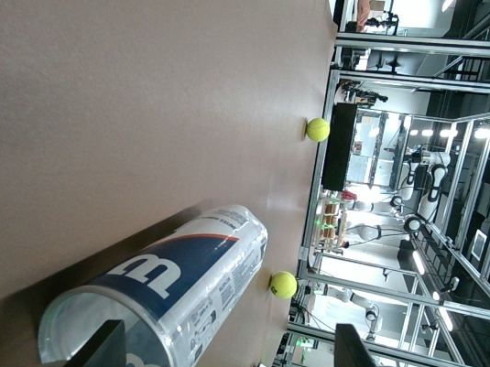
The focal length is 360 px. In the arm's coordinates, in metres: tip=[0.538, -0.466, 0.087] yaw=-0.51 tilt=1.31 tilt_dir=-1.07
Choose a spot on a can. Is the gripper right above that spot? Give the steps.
Can: pixel (173, 294)
Spot straight below the gripper: (176, 328)
Error right in the picture: about 0.015 m
Error up in the picture: about 0.005 m
Picture right, in the arm's axes = (cos(yaw), sin(yaw)) = (cos(-0.51), sin(-0.51)) = (0.873, -0.488)
Picture up, in the arm's axes = (-sin(yaw), cos(yaw)) = (0.488, 0.873)
Move = error right * picture right + error up * picture up = 0.015 * (0.873, -0.488) + 0.005 * (0.488, 0.873) = (0.016, -0.003) m
Goal = tip + move = (0.538, -0.466) + (0.016, -0.003) = (0.554, -0.469) m
Length of the move = sqrt(0.016^2 + (-0.003)^2) = 0.016 m
Lined up (within 0.02 m)? 0.016 < 0.02, so yes
